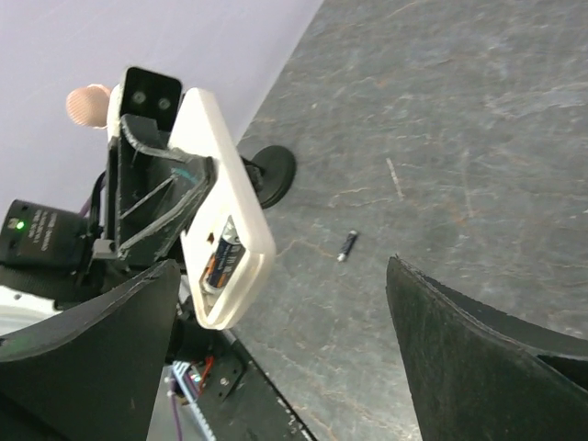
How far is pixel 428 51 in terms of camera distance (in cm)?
55.5

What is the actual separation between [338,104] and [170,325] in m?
0.556

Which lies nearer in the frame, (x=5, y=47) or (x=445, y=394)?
(x=445, y=394)

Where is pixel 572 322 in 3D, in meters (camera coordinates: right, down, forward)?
(0.240, 0.088, 0.345)

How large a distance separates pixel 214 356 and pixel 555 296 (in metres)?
0.449

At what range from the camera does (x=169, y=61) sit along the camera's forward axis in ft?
2.366

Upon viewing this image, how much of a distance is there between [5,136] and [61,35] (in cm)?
18.4

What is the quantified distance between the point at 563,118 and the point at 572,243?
0.437 feet

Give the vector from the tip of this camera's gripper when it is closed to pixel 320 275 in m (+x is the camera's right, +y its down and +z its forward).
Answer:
(0.040, 0.056, 0.388)

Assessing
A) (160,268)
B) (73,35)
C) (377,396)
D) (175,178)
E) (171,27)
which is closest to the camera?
(160,268)

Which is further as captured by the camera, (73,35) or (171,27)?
(171,27)

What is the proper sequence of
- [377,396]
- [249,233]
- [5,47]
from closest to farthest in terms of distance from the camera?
[249,233], [377,396], [5,47]

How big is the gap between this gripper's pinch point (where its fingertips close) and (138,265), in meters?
0.111

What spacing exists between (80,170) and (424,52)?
60.5 centimetres

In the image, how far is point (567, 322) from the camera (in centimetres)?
34.7

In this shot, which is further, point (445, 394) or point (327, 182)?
point (327, 182)

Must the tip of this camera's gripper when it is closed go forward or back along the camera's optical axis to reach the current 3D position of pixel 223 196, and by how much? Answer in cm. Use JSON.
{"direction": "forward", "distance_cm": 2.0}

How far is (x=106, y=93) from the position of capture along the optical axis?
0.446m

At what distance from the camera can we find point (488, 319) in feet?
0.291

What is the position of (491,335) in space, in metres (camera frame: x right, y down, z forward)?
(0.039, 0.023, 0.078)

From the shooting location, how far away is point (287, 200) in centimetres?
63.4

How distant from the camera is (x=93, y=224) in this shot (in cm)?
28.8

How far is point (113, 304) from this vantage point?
0.318 feet

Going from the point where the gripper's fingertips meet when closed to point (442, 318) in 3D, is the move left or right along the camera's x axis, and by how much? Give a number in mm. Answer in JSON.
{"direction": "right", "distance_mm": 41}

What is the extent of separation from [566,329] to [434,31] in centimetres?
42.3

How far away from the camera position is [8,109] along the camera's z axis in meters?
0.611

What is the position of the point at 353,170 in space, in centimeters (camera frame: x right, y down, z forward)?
(8.4, -7.1, 56.7)
